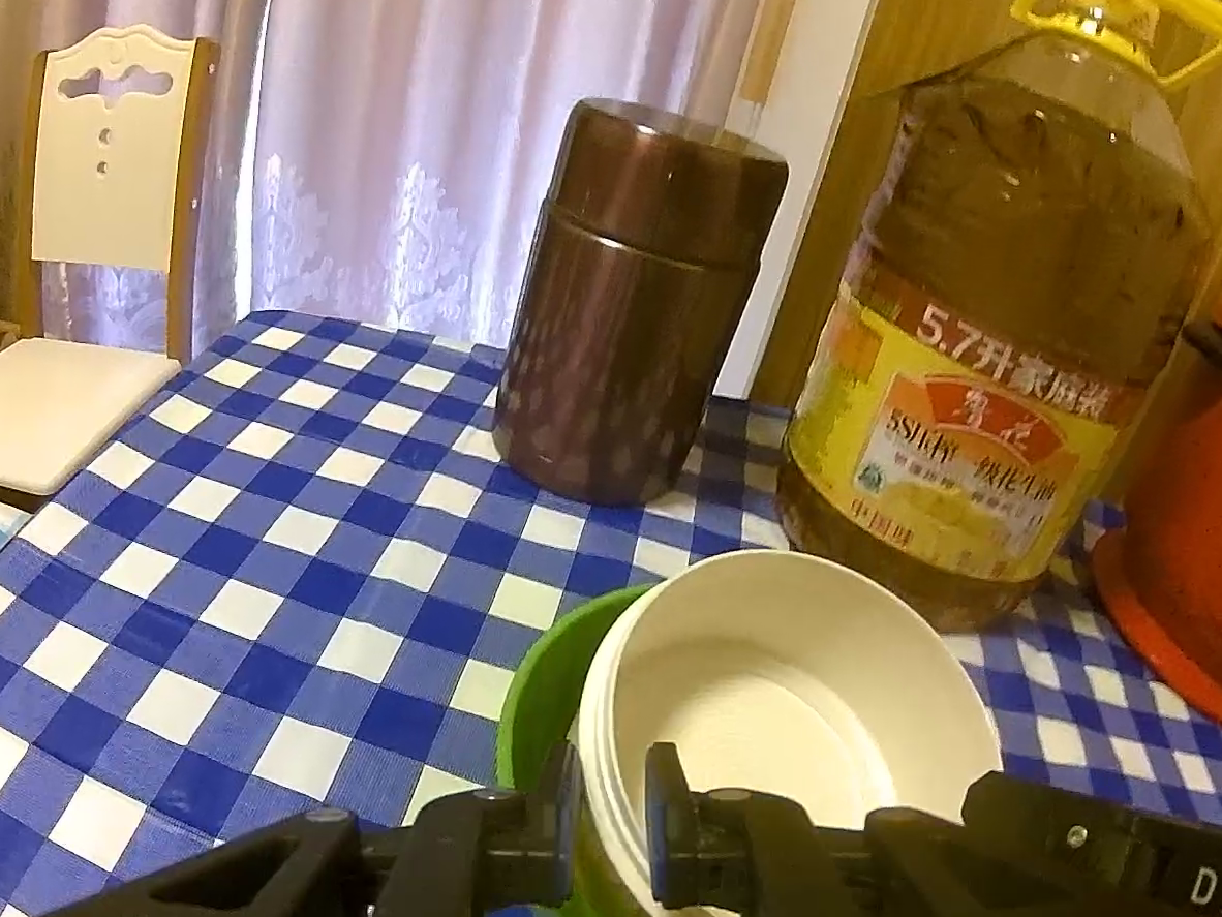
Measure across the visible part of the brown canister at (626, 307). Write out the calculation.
Actual size ~ 10.8 cm
Endpoints: (523, 277), (732, 338)
Size in the image = sqrt((732 - 523)**2 + (338 - 277)**2) = 218 px
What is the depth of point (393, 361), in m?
0.469
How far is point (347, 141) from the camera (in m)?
1.141
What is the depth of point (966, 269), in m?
0.279
